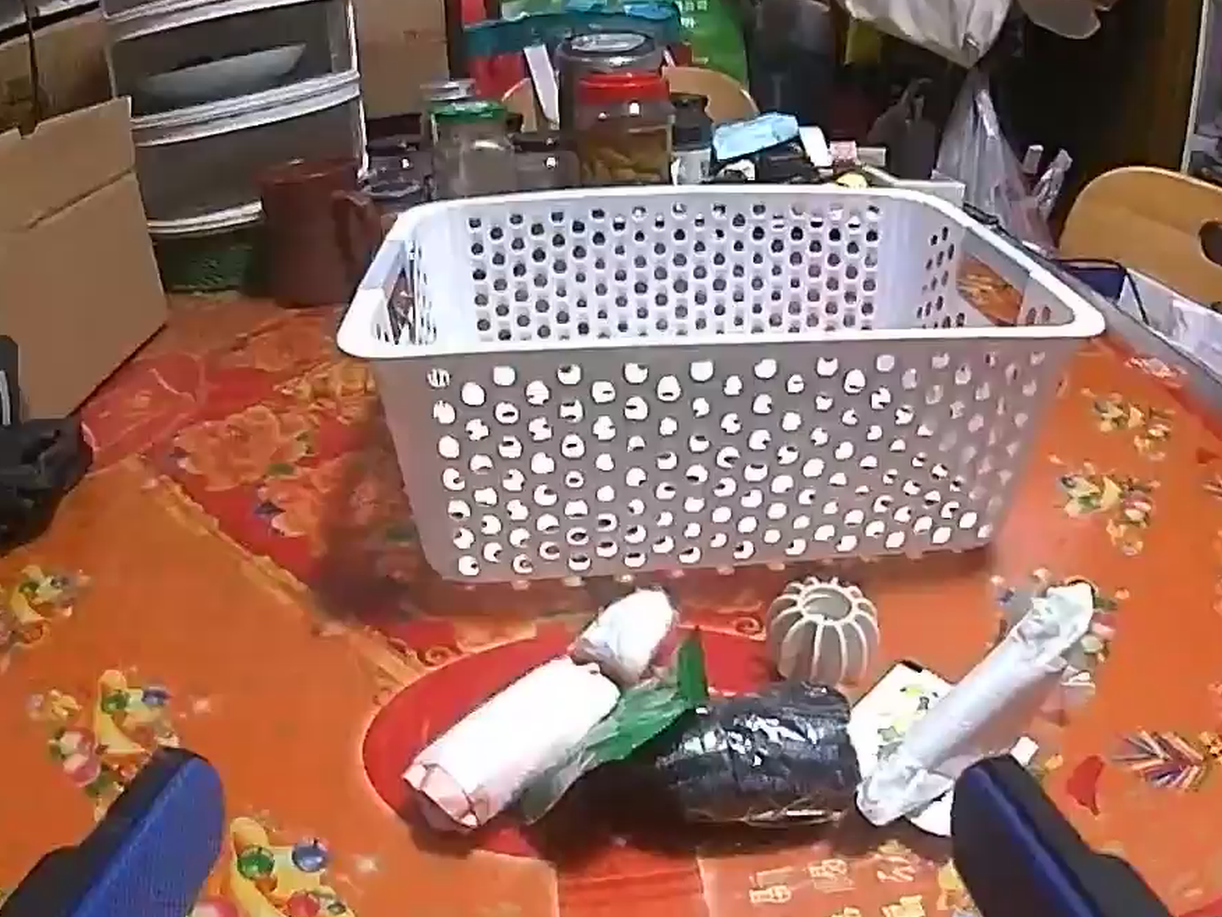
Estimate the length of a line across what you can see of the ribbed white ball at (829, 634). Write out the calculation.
Physical span ≈ 4.4 cm
Opposite edges: (764, 624), (880, 643)
Span in the image = √((880 − 764)² + (643 − 624)²) = 118 px
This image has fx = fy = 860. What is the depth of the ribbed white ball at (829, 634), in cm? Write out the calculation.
Distance = focal length × physical span ÷ span in the image = 860 × 4.4 ÷ 118 = 32.1 cm
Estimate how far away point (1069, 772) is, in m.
0.274
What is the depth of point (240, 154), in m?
0.659
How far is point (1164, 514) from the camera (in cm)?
39.7
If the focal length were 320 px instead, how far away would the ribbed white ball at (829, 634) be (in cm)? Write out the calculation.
Distance = focal length × physical span ÷ span in the image = 320 × 4.4 ÷ 118 = 11.9 cm
